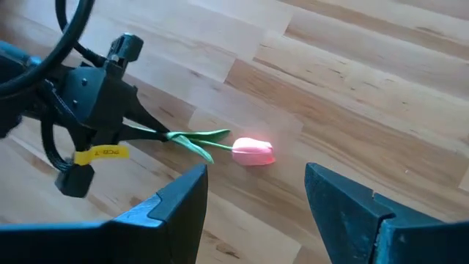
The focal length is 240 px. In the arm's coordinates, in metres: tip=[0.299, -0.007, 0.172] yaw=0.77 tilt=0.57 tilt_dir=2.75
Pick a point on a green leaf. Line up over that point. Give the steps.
Green leaf: pixel (178, 138)
Where the gripper would land: (285, 170)
Gap right in the image ≈ -0.139 m
Gap up in the image ≈ 0.041 m
Image right, in the arm's axes = (cos(yaw), sin(yaw)) = (cos(0.77), sin(0.77)) = (0.718, 0.696)
Image up, in the arm's axes = (-sin(yaw), cos(yaw)) = (-0.696, 0.718)
Move = gap right * image right + gap up * image up = -0.139 * (0.718, 0.696) + 0.041 * (-0.696, 0.718) = (-0.128, -0.067) m
Goal = tip + move = (0.299, -0.007) + (-0.128, -0.067) = (0.171, -0.074) m
Length of the move = sqrt((-0.128)^2 + (-0.067)^2) = 0.144 m
Lined up to begin with (within 0.02 m)? 0.144 >= 0.02, so no
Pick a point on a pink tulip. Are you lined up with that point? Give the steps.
Pink tulip: pixel (251, 150)
Where the gripper would land: (285, 170)
Gap right in the image ≈ -0.038 m
Gap up in the image ≈ 0.024 m
Image right, in the arm's axes = (cos(yaw), sin(yaw)) = (cos(0.77), sin(0.77)) = (0.718, 0.696)
Image up, in the arm's axes = (-sin(yaw), cos(yaw)) = (-0.696, 0.718)
Move = gap right * image right + gap up * image up = -0.038 * (0.718, 0.696) + 0.024 * (-0.696, 0.718) = (-0.044, -0.009) m
Goal = tip + move = (0.299, -0.007) + (-0.044, -0.009) = (0.255, -0.016) m
Length of the move = sqrt((-0.044)^2 + (-0.009)^2) = 0.045 m
Lined up (within 0.02 m)? 0.045 >= 0.02, so no
